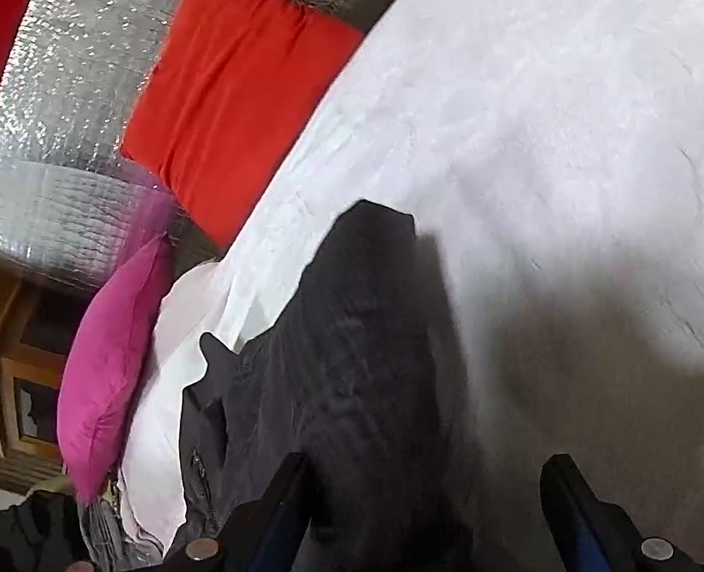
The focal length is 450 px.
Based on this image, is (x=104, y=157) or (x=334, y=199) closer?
(x=334, y=199)

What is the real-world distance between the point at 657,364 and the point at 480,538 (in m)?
0.08

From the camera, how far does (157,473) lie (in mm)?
618

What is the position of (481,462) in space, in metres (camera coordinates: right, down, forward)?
(0.042, 0.058, 0.136)

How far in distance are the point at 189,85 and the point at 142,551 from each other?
0.83m

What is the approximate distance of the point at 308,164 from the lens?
1.458 feet

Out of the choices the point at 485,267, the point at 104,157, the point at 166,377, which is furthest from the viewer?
the point at 104,157

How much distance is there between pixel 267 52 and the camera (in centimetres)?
57.9

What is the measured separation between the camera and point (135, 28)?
0.66 meters

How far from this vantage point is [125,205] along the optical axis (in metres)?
0.89

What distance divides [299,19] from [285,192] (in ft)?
0.97

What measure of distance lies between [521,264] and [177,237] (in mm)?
903

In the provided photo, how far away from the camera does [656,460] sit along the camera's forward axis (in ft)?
0.28

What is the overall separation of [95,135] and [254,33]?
42.2cm

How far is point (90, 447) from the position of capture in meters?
0.60

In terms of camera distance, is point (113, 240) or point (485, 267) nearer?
point (485, 267)

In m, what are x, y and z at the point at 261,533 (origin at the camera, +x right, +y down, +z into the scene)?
(-0.020, 0.048, 0.078)

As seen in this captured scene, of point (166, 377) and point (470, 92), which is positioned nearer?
point (470, 92)

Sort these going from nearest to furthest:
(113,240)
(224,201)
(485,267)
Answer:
(485,267)
(224,201)
(113,240)

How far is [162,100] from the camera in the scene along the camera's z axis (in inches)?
27.23

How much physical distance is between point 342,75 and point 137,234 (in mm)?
666

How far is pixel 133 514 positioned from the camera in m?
0.69

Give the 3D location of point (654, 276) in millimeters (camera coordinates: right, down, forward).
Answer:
(83, -5, 104)
